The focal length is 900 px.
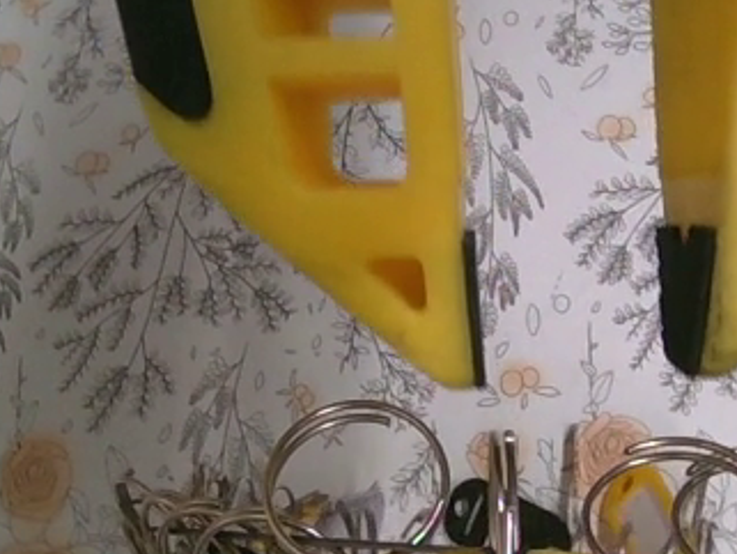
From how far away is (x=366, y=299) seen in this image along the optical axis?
0.081 metres

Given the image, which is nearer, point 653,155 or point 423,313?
point 423,313

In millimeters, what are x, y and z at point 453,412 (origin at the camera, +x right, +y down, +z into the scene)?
(29, 46, 300)

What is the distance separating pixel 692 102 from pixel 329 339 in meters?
0.244

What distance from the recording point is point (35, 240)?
0.360m

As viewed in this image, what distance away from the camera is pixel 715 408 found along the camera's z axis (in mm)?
280

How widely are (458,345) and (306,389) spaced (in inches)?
9.37

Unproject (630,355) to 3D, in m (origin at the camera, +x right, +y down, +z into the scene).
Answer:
(0.088, 0.026, 0.292)

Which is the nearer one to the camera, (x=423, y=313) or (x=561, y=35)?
(x=423, y=313)

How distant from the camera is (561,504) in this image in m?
0.283

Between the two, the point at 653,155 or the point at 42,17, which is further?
the point at 42,17

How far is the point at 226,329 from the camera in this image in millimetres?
329

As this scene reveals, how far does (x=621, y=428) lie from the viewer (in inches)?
11.24

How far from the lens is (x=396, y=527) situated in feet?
0.962

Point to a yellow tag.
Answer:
[646, 502]

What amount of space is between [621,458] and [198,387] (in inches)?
5.83

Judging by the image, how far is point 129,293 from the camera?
34.3cm

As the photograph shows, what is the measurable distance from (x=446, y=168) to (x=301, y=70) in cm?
1.4
